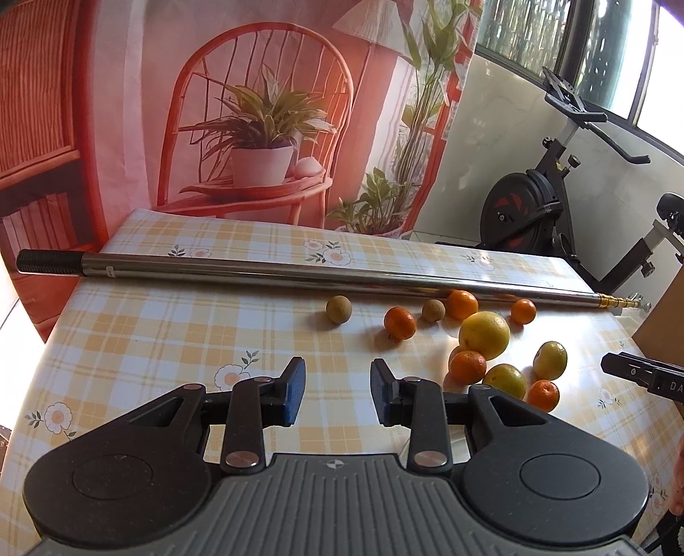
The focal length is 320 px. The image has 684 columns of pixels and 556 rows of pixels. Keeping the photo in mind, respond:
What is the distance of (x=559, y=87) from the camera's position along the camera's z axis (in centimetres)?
87.0

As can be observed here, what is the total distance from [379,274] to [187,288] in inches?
8.74

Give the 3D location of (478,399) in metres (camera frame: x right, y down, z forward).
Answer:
(0.042, 0.032, 0.084)

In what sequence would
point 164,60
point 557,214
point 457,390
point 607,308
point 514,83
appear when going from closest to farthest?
1. point 457,390
2. point 164,60
3. point 607,308
4. point 557,214
5. point 514,83

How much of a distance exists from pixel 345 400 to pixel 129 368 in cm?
19.7

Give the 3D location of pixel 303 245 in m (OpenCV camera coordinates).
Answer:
(-0.045, -0.063, 0.445)

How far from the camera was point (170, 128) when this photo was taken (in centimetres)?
42.2

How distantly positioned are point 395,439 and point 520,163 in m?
1.68

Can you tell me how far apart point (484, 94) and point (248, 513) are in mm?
1640

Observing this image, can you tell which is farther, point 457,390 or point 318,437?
point 457,390

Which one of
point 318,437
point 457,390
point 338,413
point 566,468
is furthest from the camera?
point 457,390

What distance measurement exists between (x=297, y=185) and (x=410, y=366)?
50.7 cm

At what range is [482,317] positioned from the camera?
0.32 m

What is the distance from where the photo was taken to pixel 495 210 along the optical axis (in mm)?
1371

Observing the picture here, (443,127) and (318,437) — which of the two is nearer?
(318,437)

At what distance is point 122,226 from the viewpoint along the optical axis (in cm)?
40.2

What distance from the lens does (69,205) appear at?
14.05 inches

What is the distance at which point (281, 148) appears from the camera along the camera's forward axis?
59.1 centimetres

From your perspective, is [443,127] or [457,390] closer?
[457,390]

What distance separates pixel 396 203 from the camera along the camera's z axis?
100.0cm

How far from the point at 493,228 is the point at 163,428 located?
62.12 inches

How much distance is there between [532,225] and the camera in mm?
1143

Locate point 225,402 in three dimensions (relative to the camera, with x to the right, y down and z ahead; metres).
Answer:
(-0.034, 0.035, 0.092)
